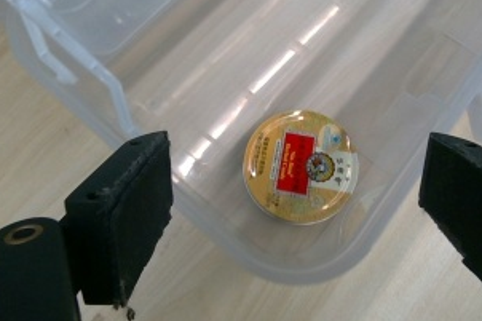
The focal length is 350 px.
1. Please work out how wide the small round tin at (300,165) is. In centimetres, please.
6.7 cm.
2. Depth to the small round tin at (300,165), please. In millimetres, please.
209 mm.
